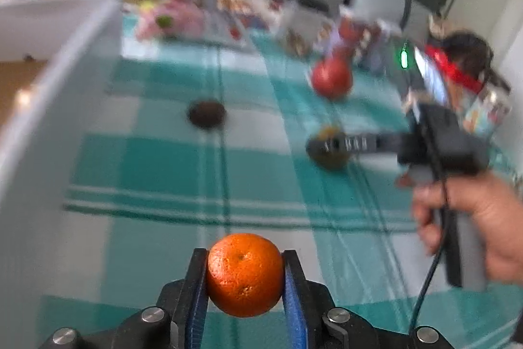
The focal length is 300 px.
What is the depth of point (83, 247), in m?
0.21
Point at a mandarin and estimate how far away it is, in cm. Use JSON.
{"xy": [245, 266], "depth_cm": 10.6}
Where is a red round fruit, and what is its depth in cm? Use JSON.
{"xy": [331, 76], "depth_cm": 40.9}
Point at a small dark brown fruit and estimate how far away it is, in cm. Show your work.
Location: (207, 115)
Opposite edges: (187, 115), (225, 115)
Size in the image = 225 - 187 = 38 px
True size ≈ 4.1 cm
Depth = focal length × true size / size in the image = 300 × 4.1 / 38 = 32.4 cm
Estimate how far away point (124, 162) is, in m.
0.27
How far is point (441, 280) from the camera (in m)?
0.26
